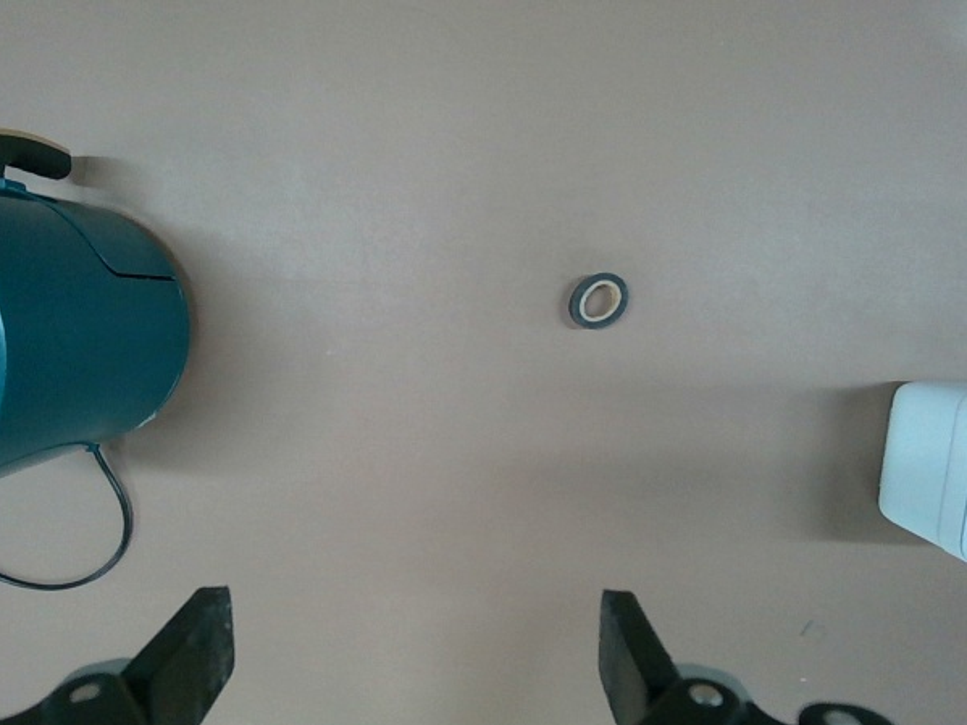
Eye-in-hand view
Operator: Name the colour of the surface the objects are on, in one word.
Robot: Beige
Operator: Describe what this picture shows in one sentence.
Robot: A small roll of dark tape lies on a plain surface between a teal kettle-like appliance with a cord and a pale rounded object, with two black gripper fingers at the bottom edge.
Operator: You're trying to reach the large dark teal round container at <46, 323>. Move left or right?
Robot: Left
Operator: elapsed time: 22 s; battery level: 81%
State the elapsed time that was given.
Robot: The elapsed time is 22 seconds.
